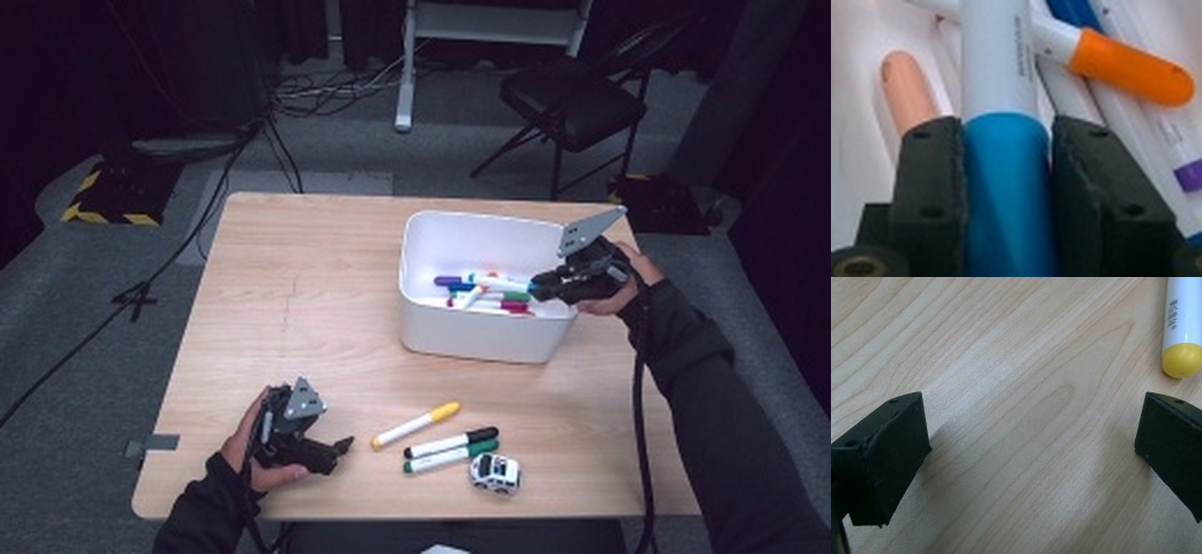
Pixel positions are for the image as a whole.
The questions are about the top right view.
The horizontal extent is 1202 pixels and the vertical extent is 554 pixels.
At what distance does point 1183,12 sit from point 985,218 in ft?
0.605

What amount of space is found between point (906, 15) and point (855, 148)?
2.44 inches

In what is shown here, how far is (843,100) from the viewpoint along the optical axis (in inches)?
9.35

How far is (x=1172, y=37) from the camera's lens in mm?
258

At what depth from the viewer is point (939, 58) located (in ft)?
0.820

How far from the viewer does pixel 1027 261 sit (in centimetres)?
8.6

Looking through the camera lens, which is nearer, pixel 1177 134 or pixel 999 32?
pixel 999 32

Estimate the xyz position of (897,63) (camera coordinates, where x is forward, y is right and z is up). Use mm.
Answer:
(238, -47, 29)

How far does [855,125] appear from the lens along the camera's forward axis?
0.236 metres

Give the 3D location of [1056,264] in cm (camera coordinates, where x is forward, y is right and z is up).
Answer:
(8.9, 0.5, -1.8)

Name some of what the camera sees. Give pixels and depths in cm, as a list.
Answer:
- orange cap [1126,69]: 24.3 cm
- light blue cap [999,196]: 9.2 cm

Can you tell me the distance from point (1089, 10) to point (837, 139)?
0.117m

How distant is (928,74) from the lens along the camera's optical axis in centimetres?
24.8

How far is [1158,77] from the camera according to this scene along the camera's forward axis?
24.4 cm

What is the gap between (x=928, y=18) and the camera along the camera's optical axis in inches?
10.11

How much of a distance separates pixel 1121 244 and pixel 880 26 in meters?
0.201
